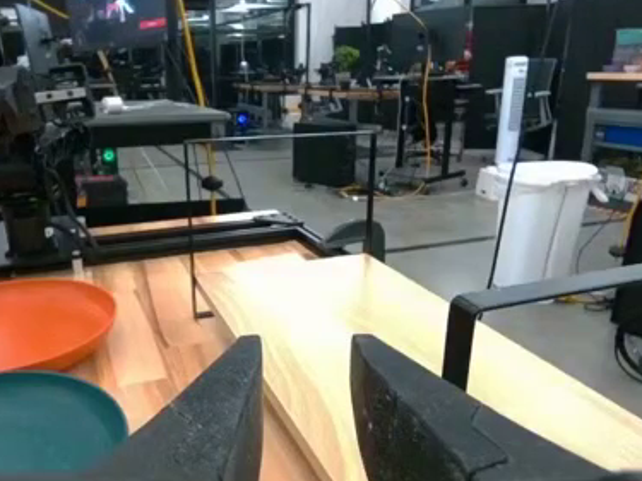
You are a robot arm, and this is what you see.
Input: Does the blue plate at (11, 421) lie closer than 600 mm to the tips of the claw?
1. No
2. Yes
Output: 2
